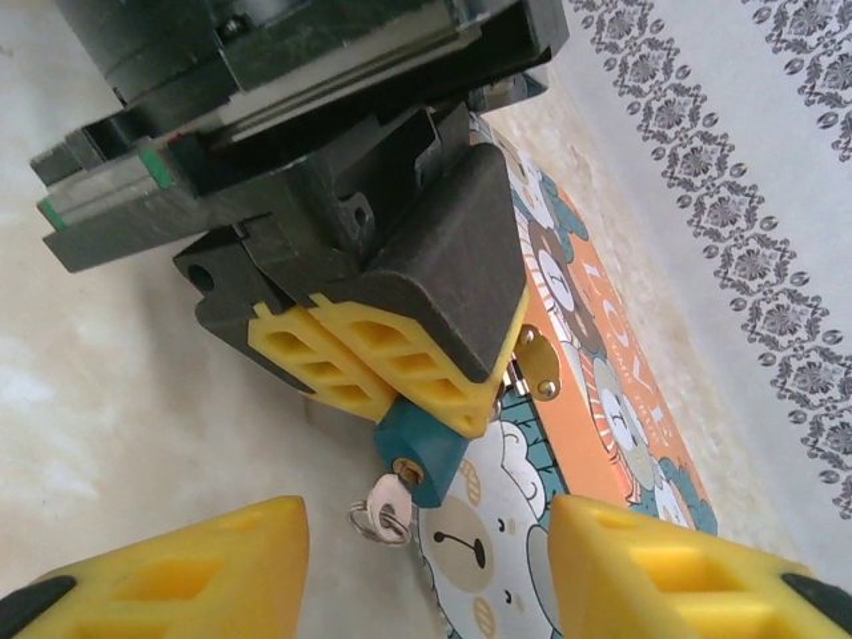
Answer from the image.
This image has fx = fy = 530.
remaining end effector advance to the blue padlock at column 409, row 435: 3cm
